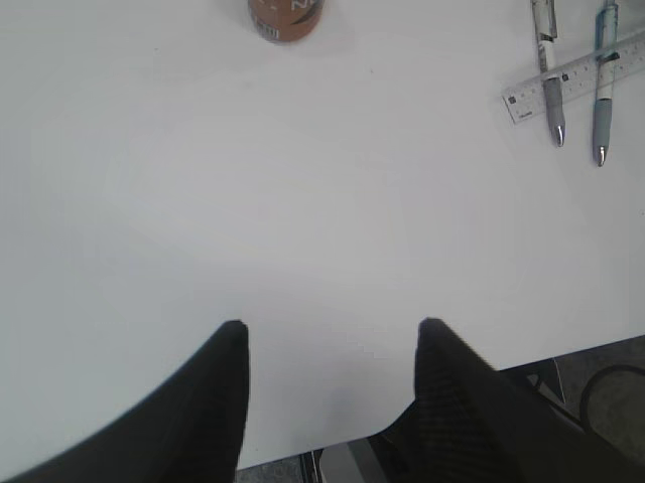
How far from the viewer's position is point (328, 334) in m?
0.38

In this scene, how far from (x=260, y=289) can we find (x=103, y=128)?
0.559ft

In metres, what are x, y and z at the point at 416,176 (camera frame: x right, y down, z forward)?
(0.075, -0.039, 0.399)

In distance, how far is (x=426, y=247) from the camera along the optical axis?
396 millimetres

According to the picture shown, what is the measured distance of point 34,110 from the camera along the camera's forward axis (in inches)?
14.74

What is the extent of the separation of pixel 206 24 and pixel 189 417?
0.37 meters

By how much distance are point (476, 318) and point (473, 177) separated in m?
0.11

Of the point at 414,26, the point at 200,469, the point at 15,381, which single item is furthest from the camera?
the point at 414,26

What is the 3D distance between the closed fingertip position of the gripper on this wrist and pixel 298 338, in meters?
0.27

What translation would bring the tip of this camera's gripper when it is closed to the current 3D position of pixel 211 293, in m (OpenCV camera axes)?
(-0.087, 0.020, 0.257)

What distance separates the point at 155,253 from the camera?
37.5 centimetres

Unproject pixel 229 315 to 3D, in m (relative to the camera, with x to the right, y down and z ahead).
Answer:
(-0.071, 0.069, 0.377)

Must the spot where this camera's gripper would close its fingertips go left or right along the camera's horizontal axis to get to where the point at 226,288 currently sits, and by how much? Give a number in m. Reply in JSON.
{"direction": "left", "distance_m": 0.076}

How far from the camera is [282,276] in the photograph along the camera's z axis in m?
0.38

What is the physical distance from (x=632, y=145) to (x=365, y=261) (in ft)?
0.81

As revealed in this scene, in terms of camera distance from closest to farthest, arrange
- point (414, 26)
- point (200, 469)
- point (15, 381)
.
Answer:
point (200, 469), point (15, 381), point (414, 26)

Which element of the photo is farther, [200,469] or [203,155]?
[203,155]

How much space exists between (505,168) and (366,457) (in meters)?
0.60

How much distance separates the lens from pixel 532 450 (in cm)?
6.8

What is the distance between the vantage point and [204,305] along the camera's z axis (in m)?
0.38

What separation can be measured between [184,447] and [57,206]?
35.0 cm

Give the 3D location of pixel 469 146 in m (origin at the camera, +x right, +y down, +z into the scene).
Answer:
(0.119, -0.064, 0.405)

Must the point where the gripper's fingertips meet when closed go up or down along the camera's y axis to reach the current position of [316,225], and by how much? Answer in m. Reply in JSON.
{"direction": "up", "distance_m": 0.031}

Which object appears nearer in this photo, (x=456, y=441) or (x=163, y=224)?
(x=456, y=441)

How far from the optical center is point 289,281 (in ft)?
1.26

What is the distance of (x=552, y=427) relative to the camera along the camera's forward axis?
0.07 m
